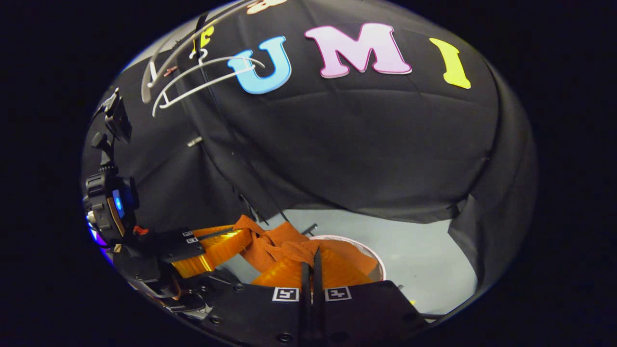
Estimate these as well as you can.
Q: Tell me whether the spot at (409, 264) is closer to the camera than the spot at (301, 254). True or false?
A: False.
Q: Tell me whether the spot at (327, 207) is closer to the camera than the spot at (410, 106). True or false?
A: False.
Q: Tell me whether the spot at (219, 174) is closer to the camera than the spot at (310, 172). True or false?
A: False.
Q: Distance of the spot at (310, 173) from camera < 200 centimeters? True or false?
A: True.
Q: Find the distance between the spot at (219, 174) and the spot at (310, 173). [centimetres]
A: Going straight from the spot at (219, 174) to the spot at (310, 173) covers 71.7 centimeters.
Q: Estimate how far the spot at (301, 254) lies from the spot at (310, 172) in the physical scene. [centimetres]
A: As the crow flies, the spot at (310, 172) to the spot at (301, 254) is 75.3 centimeters.
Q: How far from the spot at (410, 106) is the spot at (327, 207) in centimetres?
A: The distance of the spot at (327, 207) from the spot at (410, 106) is about 95.5 centimeters.
